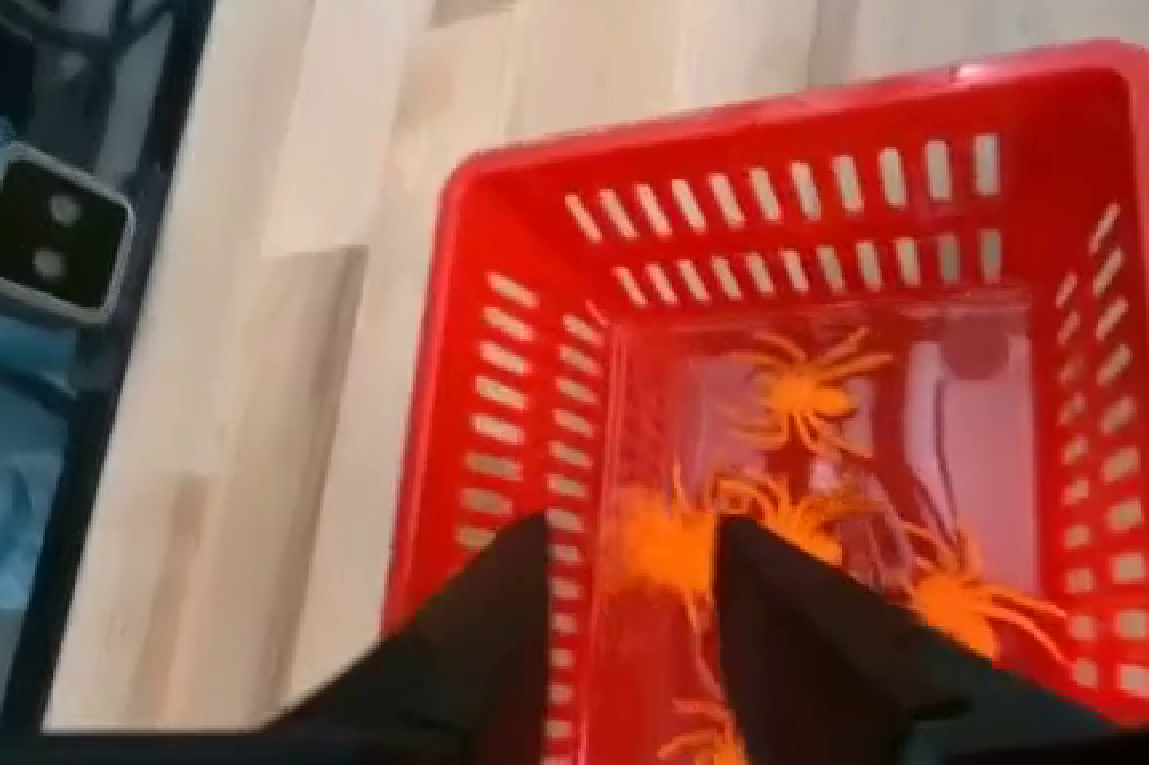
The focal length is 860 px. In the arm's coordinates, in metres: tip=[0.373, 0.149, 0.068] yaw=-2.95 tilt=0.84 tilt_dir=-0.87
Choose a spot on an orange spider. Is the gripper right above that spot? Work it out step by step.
Orange spider: pixel (675, 542)
Spot straight below the gripper: (787, 603)
Gap right in the image ≈ -0.022 m
Gap up in the image ≈ 0.013 m
Image right, in the arm's axes = (cos(yaw), sin(yaw)) = (cos(-2.95), sin(-2.95)) = (-0.982, -0.190)
Image up, in the arm's axes = (-sin(yaw), cos(yaw)) = (0.190, -0.982)
Move = gap right × image right + gap up × image up = -0.022 × (-0.982, -0.190) + 0.013 × (0.190, -0.982) = (0.024, -0.009) m
Goal = tip + move = (0.373, 0.149) + (0.024, -0.009) = (0.397, 0.140) m
Distance to move = √(0.024² + (-0.009)²) = 0.026 m
Lined up (within 0.02 m)? 0.026 ≥ 0.02, so no
